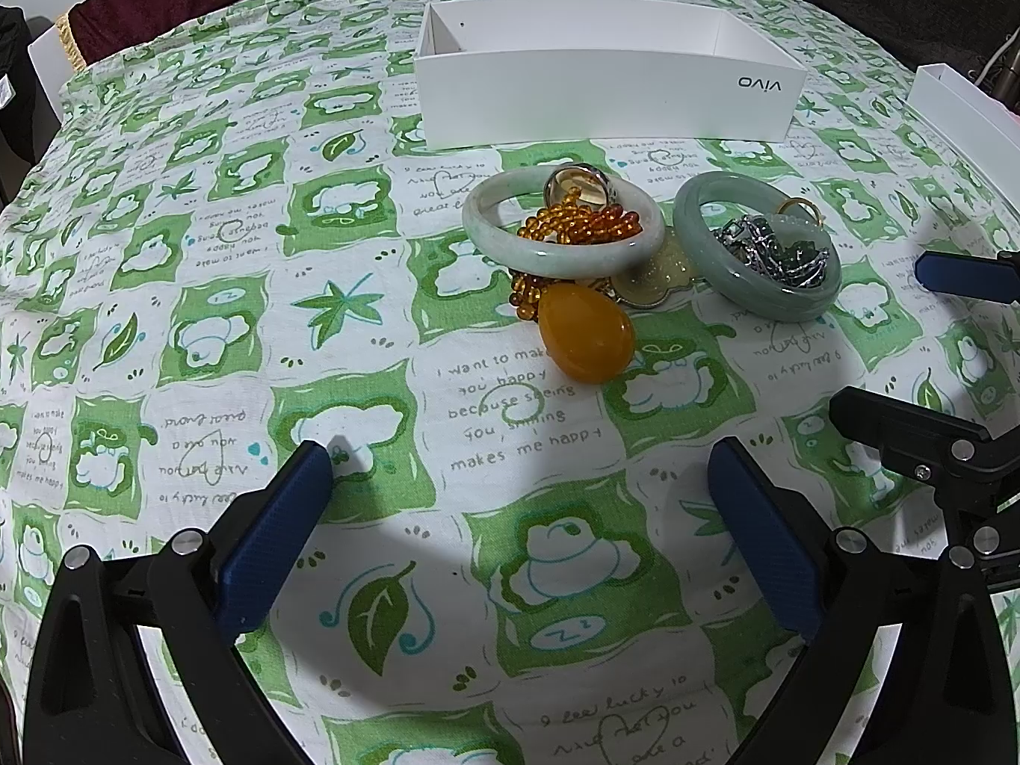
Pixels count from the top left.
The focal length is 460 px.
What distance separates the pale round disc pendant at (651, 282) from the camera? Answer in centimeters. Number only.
14.6

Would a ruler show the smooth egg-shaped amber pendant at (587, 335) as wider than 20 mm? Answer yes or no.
yes

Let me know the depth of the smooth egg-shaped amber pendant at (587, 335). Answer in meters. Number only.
0.123

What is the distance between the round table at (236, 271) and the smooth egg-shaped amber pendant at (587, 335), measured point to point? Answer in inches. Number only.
5.1

